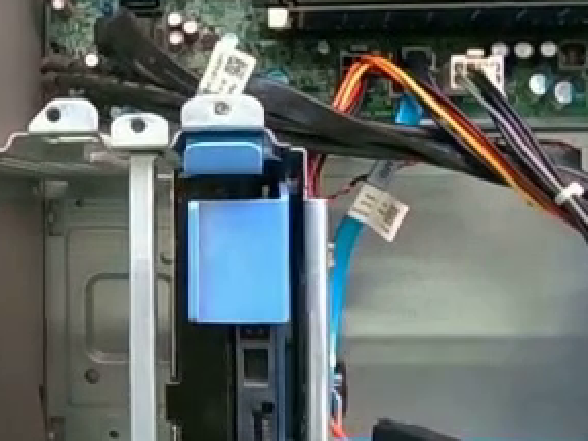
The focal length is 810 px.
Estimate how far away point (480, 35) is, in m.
0.301
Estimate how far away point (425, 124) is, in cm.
27.3
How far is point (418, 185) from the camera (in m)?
0.326
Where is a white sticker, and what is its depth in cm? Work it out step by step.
Pixel: (375, 208)
Endpoints: (354, 199), (400, 222)
Size in the image = √((400 − 354)² + (222 − 199)²) = 51 px
True size ≈ 1.7 cm
Depth = focal length × true size / size in the image = 810 × 1.7 / 51 = 27.0 cm
